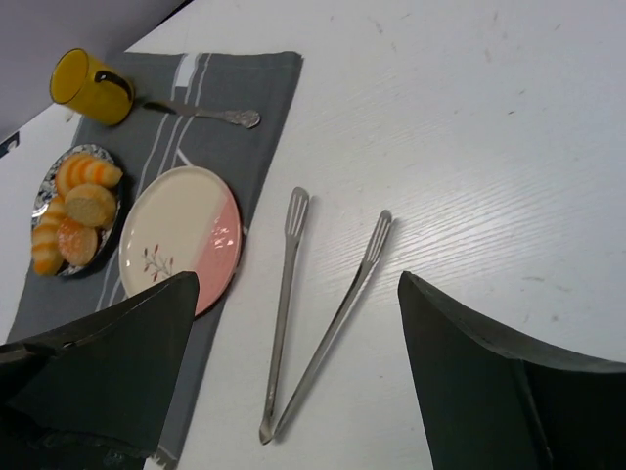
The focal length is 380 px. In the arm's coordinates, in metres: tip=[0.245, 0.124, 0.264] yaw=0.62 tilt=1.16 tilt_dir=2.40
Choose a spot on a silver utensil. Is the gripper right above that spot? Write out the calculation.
Silver utensil: pixel (298, 205)
Where the gripper would land: (419, 311)
Offset right in the image ≈ -0.130 m
Offset up in the image ≈ 0.123 m
Image right, in the arm's axes = (cos(yaw), sin(yaw)) = (cos(0.62), sin(0.62)) = (0.814, 0.581)
Image up, in the arm's axes = (-sin(yaw), cos(yaw)) = (-0.581, 0.814)
Move = offset right · image right + offset up · image up = -0.130 · (0.814, 0.581) + 0.123 · (-0.581, 0.814) = (-0.177, 0.025) m
Goal = tip + move = (0.245, 0.124) + (-0.177, 0.025) = (0.068, 0.149) m
Distance to move = √((-0.177)² + 0.025²) = 0.179 m
Lined up (within 0.02 m)? 0.179 ≥ 0.02, so no
